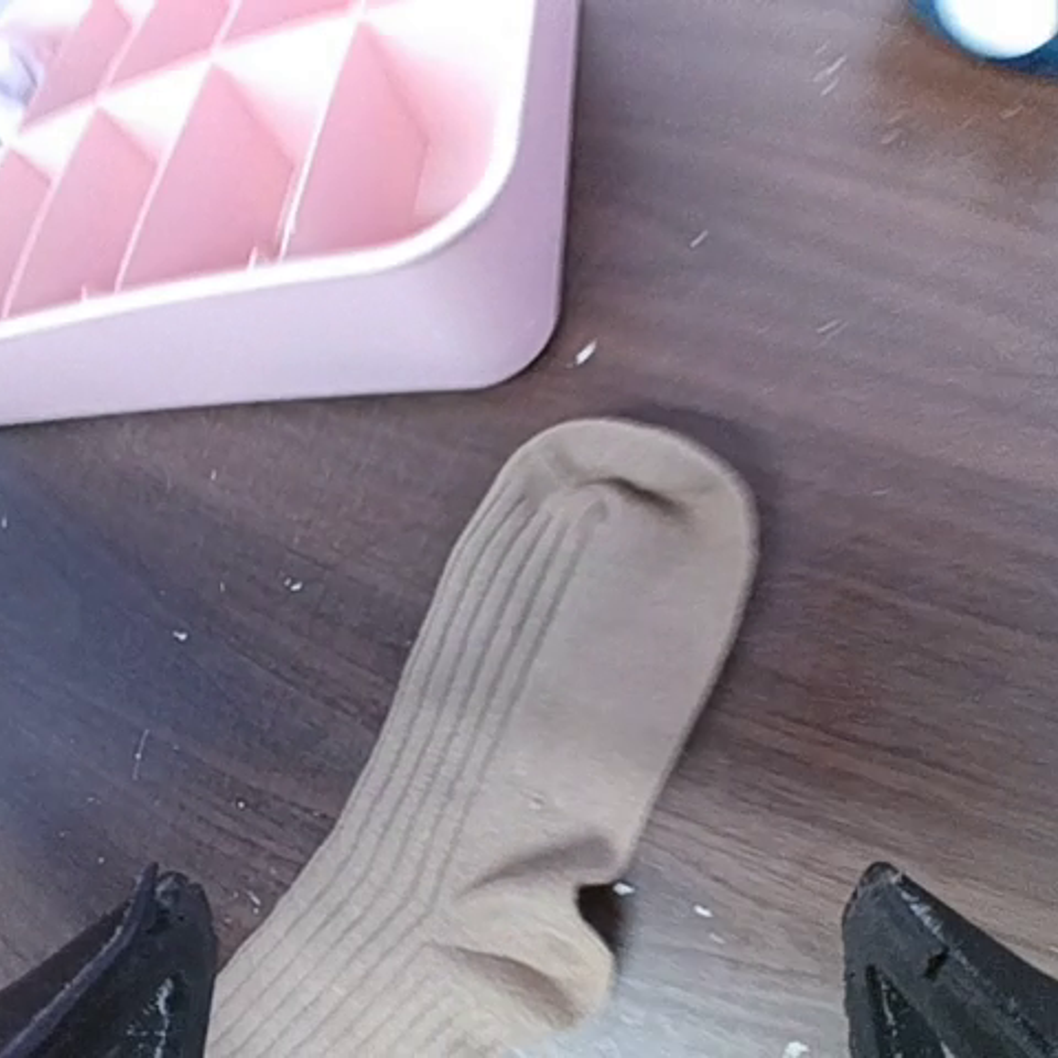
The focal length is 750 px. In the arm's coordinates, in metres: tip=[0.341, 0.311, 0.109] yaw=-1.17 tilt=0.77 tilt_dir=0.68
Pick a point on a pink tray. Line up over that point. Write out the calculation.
Pink tray: at (254, 199)
Where the gripper would land: (621, 846)
Offset right in the image ≈ -0.114 m
Offset up in the image ≈ 0.212 m
Image right, in the arm's axes = (cos(yaw), sin(yaw)) = (cos(-1.17), sin(-1.17)) = (0.390, -0.921)
Image up, in the arm's axes = (-sin(yaw), cos(yaw)) = (0.921, 0.390)
Move = offset right × image right + offset up × image up = -0.114 × (0.390, -0.921) + 0.212 × (0.921, 0.390) = (0.151, 0.188) m
Target = tip + move = (0.341, 0.311) + (0.151, 0.188) = (0.492, 0.499) m
Distance to move = √(0.151² + 0.188²) = 0.241 m
Lined up already (within 0.02 m)? 0.241 ≥ 0.02, so no
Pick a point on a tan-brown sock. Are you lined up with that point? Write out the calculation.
Tan-brown sock: at (430, 935)
Where the gripper would land: (621, 846)
Offset right in the image ≈ -0.053 m
Offset up in the image ≈ -0.028 m
Image right, in the arm's axes = (cos(yaw), sin(yaw)) = (cos(-1.17), sin(-1.17)) = (0.390, -0.921)
Image up, in the arm's axes = (-sin(yaw), cos(yaw)) = (0.921, 0.390)
Move = offset right × image right + offset up × image up = -0.053 × (0.390, -0.921) + (-0.028) × (0.921, 0.390) = (-0.046, 0.038) m
Target = tip + move = (0.341, 0.311) + (-0.046, 0.038) = (0.295, 0.349) m
Distance to move = √((-0.046)² + 0.038²) = 0.060 m
Lined up (within 0.02 m)? 0.060 ≥ 0.02, so no
